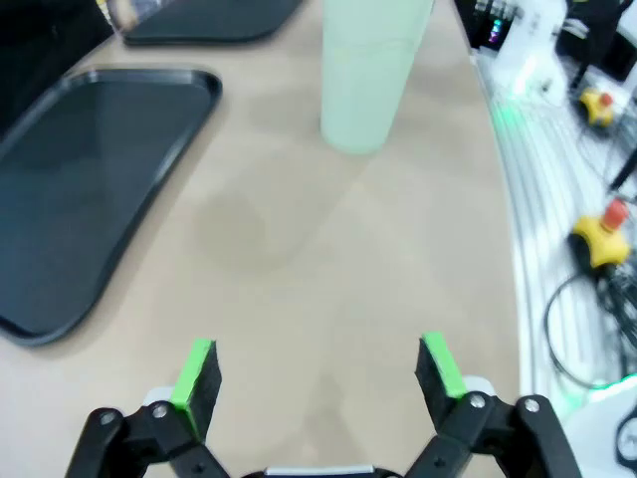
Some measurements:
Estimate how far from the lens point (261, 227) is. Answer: I'd estimate 27.5 cm.
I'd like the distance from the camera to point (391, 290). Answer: Estimated at 25.4 cm.
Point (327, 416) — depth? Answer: Roughly 20.1 cm from the viewpoint.
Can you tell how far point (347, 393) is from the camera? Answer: That's 21.0 cm.
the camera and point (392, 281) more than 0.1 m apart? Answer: Yes.
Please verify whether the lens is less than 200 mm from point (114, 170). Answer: No.
